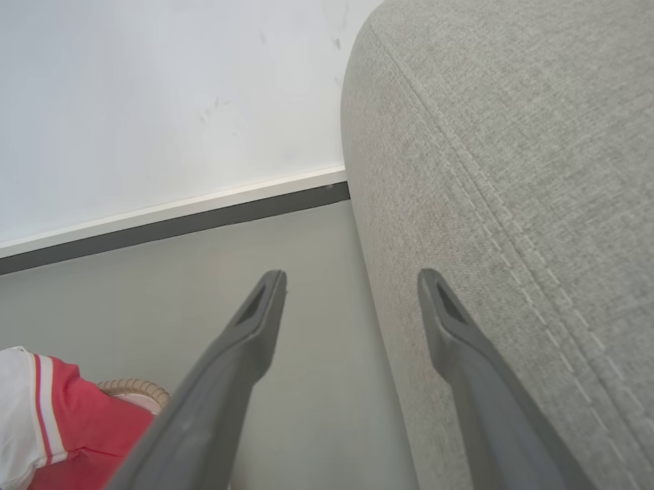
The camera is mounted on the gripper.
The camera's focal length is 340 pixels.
Kindly provide the distance between the pale wall at 97,103 and point 480,229. Give it in centimetres. Leave out the unit.
Answer: 53.3
Camera-to-pale wall at 97,103 range? Give it in centimetres. Leave out the unit.
Answer: 46.8
point 632,146 further from lens than point 118,123
Write 1 for yes and 0 for no.
Answer: 0
